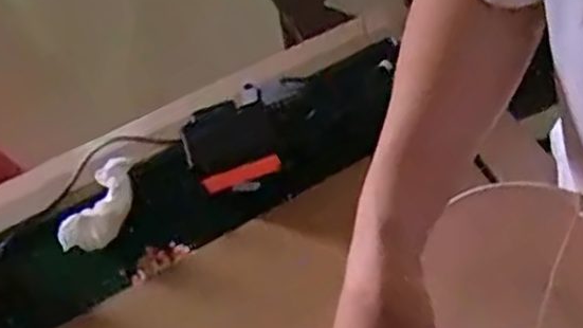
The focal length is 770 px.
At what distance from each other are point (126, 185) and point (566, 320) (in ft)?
1.264

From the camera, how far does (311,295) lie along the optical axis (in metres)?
0.684

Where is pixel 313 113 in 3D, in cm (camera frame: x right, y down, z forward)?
(2.1, -4.4, 68.8)

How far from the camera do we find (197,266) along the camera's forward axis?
0.678m

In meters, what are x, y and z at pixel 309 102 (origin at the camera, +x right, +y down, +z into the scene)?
(0.017, -0.054, 0.689)

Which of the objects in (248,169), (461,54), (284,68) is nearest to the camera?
(461,54)

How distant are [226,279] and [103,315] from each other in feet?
0.351

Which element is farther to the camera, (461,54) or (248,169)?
(248,169)

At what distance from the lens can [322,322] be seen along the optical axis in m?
0.675

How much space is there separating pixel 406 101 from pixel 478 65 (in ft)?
0.158

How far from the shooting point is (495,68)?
46.2 cm

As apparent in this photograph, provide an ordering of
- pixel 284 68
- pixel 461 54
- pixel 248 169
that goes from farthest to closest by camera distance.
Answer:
1. pixel 284 68
2. pixel 248 169
3. pixel 461 54

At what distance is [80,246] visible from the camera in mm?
674

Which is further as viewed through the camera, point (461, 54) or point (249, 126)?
point (249, 126)

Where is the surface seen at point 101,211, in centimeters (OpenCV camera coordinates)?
(-16.3, 4.2, 68.2)

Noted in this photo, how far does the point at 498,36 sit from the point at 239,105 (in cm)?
27.8

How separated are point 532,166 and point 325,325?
8.98 inches

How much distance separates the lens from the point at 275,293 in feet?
2.241

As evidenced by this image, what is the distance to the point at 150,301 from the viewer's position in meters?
0.663

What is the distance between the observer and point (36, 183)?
0.726 metres

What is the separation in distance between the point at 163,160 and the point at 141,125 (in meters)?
0.044

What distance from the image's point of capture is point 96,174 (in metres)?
0.697

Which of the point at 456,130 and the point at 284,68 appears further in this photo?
the point at 284,68
